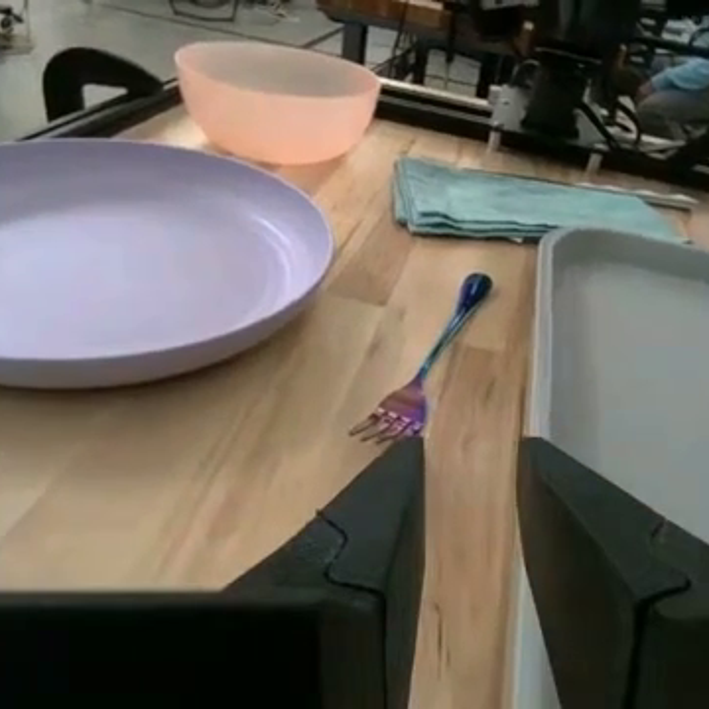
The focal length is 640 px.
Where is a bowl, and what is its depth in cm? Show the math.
Location: (278, 99)
Opposite edges: (182, 91), (371, 119)
Size in pixels = sqrt((371 - 182)^2 + (119 - 91)^2) = 191 px
Real size ≈ 15.5 cm
Distance = focal length * real size / size in pixels = 640 * 15.5 / 191 = 51.9 cm
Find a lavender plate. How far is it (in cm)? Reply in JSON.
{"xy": [50, 264], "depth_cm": 35.4}
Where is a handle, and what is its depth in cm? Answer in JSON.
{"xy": [475, 288], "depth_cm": 40.9}
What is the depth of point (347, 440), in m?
0.28
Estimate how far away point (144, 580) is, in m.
0.21
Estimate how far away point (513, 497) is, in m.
0.27
